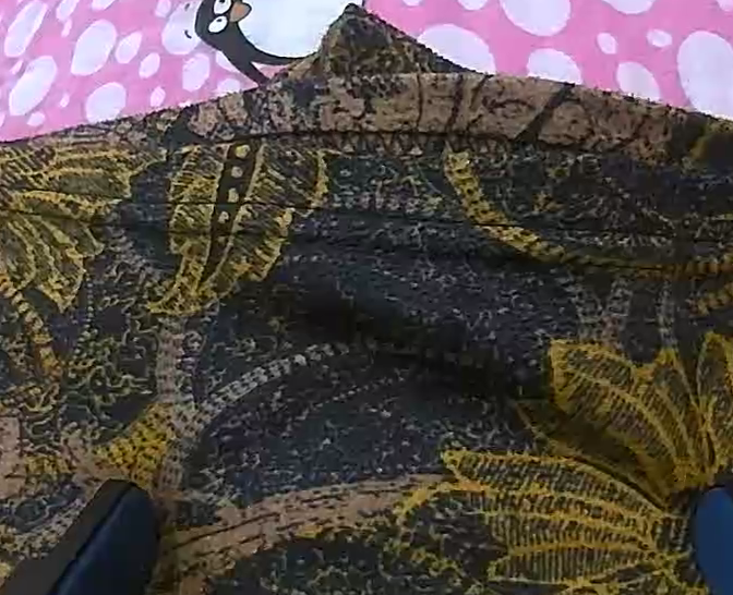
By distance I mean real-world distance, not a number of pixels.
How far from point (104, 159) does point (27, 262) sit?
2.8cm

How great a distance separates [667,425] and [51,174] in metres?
0.137

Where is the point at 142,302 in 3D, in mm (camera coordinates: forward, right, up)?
(123, -42, -1)

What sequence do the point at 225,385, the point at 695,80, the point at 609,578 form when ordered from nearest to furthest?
the point at 609,578, the point at 225,385, the point at 695,80

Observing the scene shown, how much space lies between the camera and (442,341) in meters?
0.109

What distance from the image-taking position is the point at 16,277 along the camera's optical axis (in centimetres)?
13.1

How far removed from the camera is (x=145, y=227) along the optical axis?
129 mm

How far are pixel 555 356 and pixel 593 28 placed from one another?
0.084m

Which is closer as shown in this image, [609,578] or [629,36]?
[609,578]

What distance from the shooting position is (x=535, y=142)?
0.395 feet

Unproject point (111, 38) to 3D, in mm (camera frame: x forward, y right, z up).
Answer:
(179, -76, 76)

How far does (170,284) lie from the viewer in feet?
0.403

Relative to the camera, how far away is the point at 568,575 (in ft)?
0.300

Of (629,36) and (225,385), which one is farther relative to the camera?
(629,36)

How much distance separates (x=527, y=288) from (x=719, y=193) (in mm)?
43

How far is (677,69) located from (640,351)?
0.072 meters

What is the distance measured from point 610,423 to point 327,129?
7.6 cm

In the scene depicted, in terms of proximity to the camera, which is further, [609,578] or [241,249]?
[241,249]

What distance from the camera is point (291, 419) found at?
107mm

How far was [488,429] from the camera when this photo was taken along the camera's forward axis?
0.340 ft

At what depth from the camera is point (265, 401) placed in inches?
4.31

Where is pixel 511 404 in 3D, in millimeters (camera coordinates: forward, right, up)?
(105, 23, -17)

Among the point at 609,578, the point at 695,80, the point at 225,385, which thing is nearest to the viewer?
the point at 609,578
